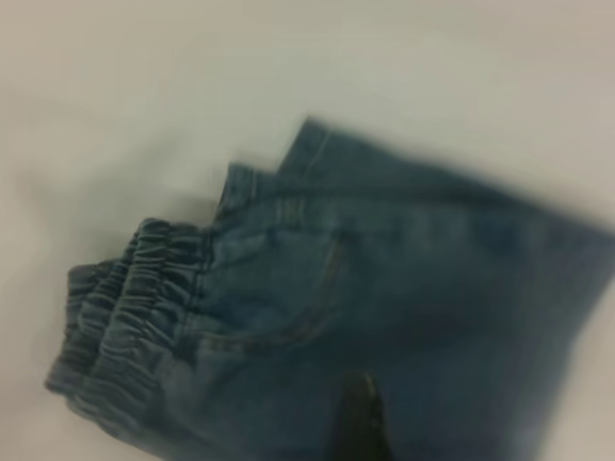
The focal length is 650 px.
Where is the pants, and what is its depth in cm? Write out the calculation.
Location: (381, 311)
Edge pixels: (125, 251), (548, 413)
Span in the image = √((548 − 125)² + (413 − 251)²) = 453 px
Physical span ≈ 27.6 cm
Distance from the camera = focal length × physical span / span in the image = 650 × 27.6 / 453 = 39.6 cm
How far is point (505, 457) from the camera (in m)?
0.39
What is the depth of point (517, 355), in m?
0.39
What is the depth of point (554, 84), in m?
0.40
